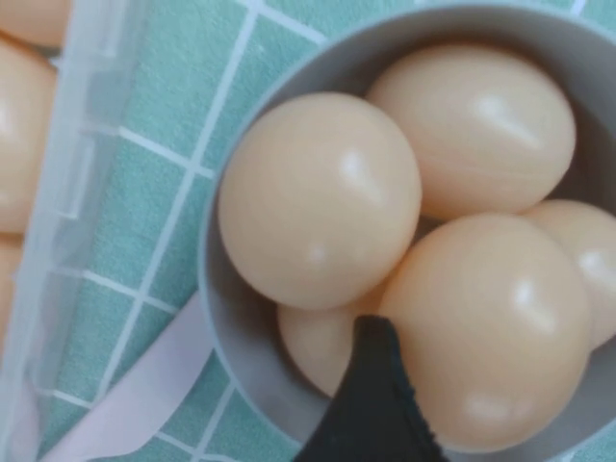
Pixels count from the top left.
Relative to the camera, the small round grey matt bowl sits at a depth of 151 mm.
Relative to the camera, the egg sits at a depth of 111 mm.
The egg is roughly 41 mm across.
